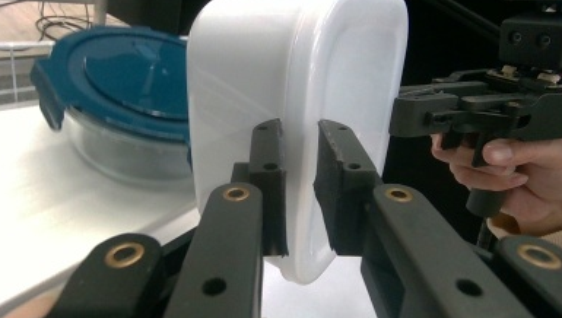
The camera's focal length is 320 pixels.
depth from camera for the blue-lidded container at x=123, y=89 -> Depth: 21 centimeters.
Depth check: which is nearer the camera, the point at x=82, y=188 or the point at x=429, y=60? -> Should be the point at x=82, y=188.
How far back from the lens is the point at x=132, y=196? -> 23 centimeters.
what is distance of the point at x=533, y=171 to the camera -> Approximately 23 centimeters.
